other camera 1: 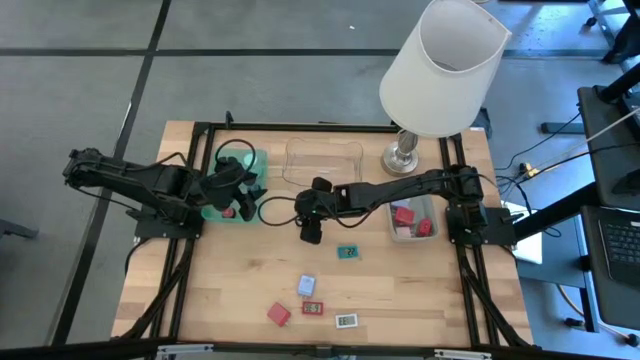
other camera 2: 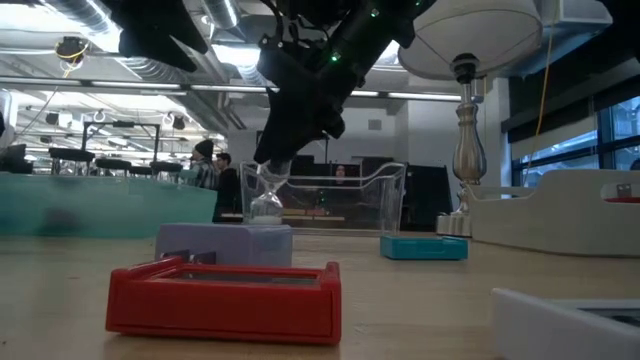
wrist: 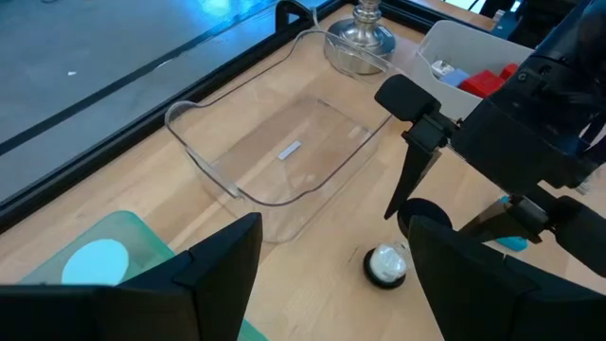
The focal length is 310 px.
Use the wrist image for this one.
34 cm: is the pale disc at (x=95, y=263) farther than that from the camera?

No

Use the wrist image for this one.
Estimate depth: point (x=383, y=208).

Around 38.3 cm

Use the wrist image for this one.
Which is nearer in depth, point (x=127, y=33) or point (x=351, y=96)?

Point (x=351, y=96)

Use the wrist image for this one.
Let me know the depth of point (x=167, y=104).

Around 44.1 cm

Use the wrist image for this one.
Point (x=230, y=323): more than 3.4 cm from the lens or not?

Yes

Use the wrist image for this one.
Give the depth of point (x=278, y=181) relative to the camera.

Around 39.6 cm

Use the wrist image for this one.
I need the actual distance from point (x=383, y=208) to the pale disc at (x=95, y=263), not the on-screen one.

Around 30.0 cm

